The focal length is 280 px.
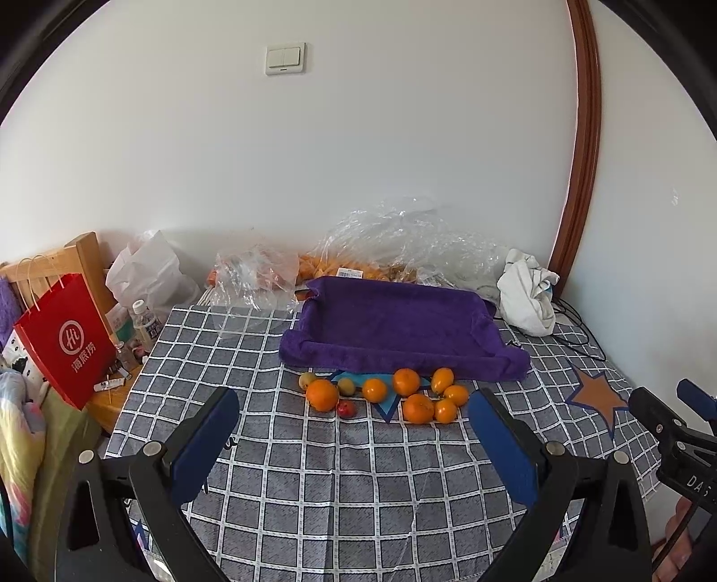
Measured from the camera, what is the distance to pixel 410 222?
0.606 m

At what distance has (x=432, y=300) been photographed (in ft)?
1.817

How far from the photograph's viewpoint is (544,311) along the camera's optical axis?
1.601 ft

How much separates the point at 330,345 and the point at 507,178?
0.603 metres

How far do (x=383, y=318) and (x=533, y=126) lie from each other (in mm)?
639

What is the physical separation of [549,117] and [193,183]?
946 millimetres

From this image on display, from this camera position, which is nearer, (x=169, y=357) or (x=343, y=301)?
(x=169, y=357)

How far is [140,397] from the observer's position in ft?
1.016

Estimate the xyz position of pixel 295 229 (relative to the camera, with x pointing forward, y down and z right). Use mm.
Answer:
(636, -197, -141)

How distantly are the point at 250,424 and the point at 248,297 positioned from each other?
25.6 centimetres

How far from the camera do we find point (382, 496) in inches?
9.81

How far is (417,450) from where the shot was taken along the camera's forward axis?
29.9 cm

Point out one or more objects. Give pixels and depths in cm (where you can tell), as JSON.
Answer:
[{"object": "red paper bag", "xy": [67, 340]}, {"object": "purple cloth-lined tray", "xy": [395, 325], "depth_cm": 49.5}, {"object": "white bundled cloth", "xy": [529, 291], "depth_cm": 49.0}, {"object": "small red fruit", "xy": [346, 408], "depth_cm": 33.0}]

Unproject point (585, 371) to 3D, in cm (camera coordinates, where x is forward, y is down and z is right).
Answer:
(40.5, 12.2, 47.1)

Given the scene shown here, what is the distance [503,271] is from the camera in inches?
25.85

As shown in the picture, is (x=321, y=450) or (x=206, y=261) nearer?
(x=321, y=450)

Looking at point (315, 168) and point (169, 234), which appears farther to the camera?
point (169, 234)

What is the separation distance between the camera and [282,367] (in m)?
0.390
